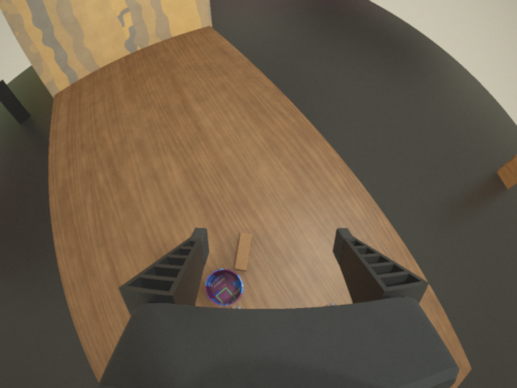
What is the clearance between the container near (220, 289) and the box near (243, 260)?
0.4 in
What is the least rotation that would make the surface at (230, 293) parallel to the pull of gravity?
90°
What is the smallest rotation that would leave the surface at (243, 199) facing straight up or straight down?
0°
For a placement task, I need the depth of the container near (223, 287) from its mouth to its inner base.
1.9 in
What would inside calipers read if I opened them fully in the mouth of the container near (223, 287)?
2.6 in
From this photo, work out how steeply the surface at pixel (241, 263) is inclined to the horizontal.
0°
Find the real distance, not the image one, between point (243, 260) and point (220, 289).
3.0 in
